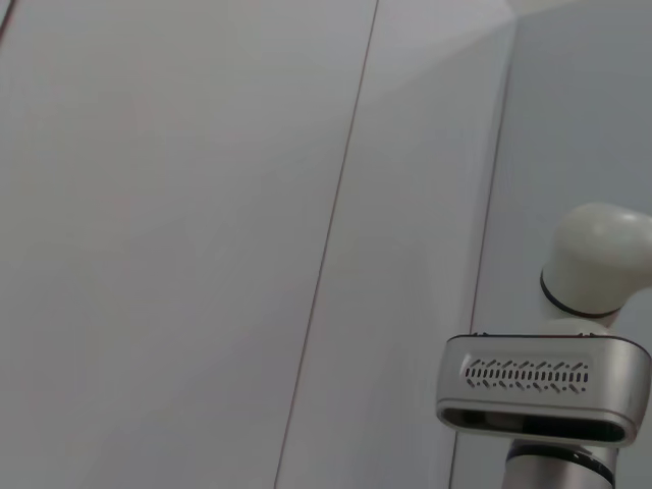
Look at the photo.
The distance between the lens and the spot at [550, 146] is 1036 millimetres.
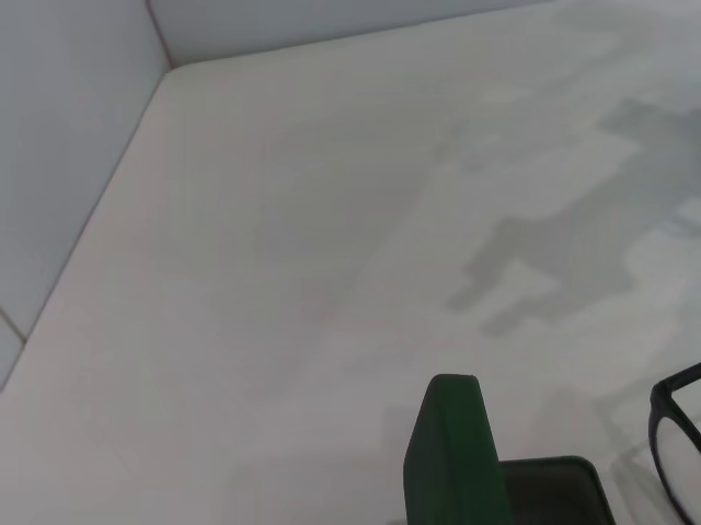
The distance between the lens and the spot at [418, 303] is 395 millimetres.
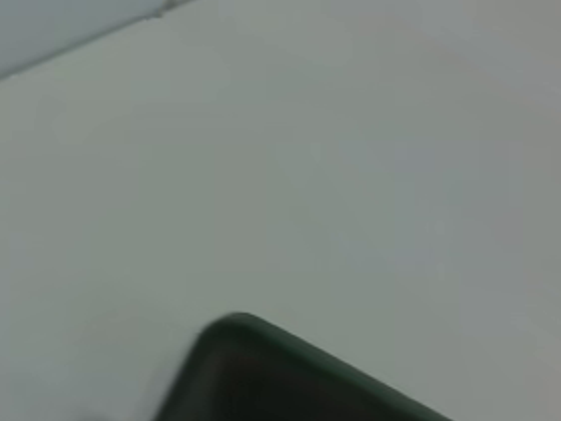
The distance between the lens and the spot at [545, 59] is 490 millimetres.
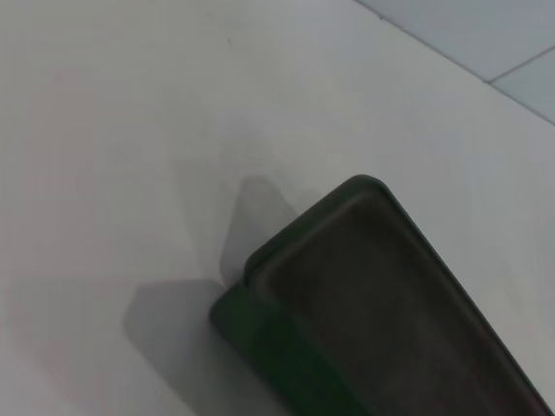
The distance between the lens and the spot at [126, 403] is 180 millimetres.
